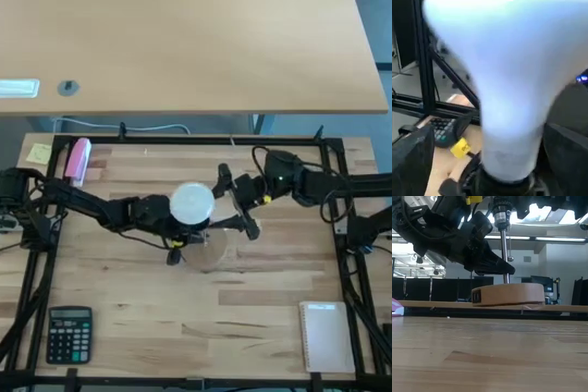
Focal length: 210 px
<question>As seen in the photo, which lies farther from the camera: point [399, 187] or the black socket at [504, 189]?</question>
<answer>the black socket at [504, 189]</answer>
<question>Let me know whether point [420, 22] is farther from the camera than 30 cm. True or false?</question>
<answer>true</answer>
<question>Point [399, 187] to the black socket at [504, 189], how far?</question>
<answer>about 8.0 cm</answer>
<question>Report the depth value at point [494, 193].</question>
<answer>about 12.8 cm</answer>
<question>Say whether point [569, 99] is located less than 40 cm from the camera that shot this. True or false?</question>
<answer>true</answer>
